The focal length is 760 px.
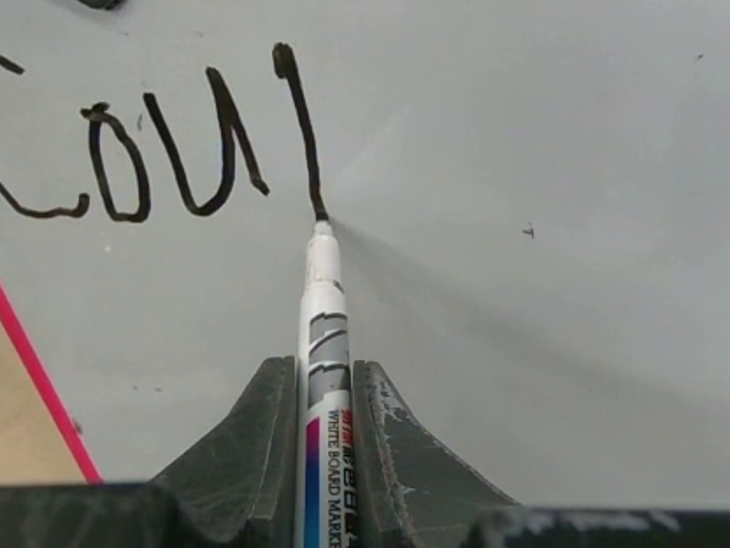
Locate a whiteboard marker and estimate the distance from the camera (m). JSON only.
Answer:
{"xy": [325, 346], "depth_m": 0.140}

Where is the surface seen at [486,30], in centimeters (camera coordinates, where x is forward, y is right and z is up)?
(15.3, 2.4, 4.9)

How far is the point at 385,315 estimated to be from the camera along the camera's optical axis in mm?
198

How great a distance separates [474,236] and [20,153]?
0.387ft

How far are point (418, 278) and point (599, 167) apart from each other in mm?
51

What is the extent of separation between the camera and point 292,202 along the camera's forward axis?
0.184 m

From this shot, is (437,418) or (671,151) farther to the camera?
(437,418)

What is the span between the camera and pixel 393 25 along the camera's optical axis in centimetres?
15.6

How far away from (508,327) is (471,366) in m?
0.016

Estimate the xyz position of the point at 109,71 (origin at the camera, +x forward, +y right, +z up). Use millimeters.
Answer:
(174, -60, 47)

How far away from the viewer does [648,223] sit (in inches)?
6.71

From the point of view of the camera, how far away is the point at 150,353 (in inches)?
8.78

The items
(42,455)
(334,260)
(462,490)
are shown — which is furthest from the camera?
(42,455)

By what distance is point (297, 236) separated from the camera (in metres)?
0.190

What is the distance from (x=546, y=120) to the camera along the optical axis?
16.1 cm

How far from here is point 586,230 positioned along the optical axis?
6.87 inches

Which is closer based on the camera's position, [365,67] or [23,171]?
[365,67]

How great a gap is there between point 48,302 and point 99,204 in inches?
1.70
